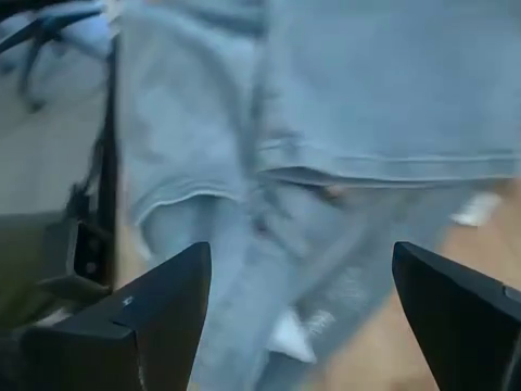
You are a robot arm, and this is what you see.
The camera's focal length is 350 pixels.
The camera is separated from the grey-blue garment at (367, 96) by 0.241 meters.
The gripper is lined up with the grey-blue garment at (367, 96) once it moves 0.053 meters right and 0.035 meters up.
